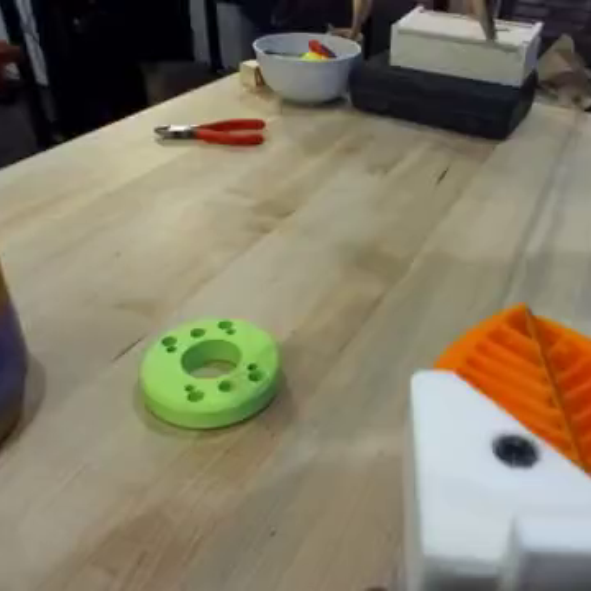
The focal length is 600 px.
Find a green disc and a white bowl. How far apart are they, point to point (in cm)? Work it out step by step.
Green disc: pixel (199, 399), depth ≈ 36.7 cm
White bowl: pixel (306, 81), depth ≈ 81.3 cm
Gap in the image plane ≈ 36.0 cm
Depth gap = 81.3 - 36.7 = 44.6 cm
Straight-line distance = sqrt(gap in the image plane^2 + depth gap^2) = sqrt(36.0^2 + 44.6^2) = 57.3 cm
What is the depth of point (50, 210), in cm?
57.0
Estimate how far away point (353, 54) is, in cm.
82.4
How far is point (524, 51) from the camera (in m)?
0.758
